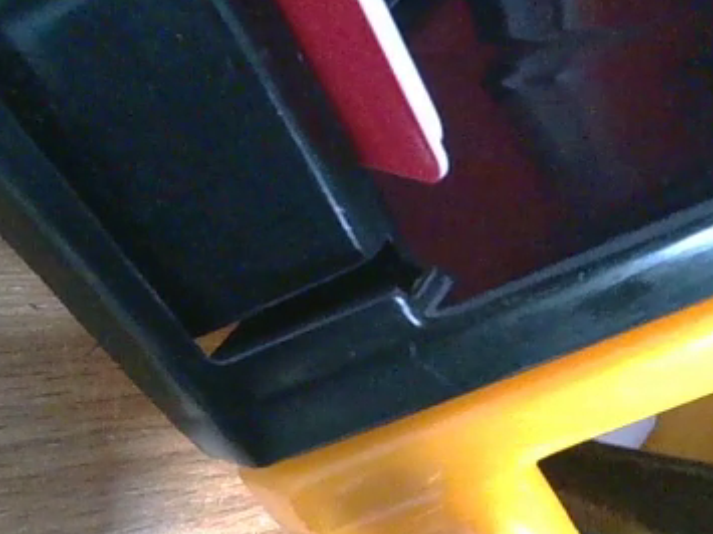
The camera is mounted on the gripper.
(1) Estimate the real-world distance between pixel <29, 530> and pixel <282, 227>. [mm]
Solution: 55 mm
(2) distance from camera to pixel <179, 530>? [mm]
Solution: 109 mm
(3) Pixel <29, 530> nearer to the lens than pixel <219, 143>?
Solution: nope
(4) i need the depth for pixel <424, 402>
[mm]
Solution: 74 mm
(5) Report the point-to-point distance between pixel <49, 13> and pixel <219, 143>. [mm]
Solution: 14 mm
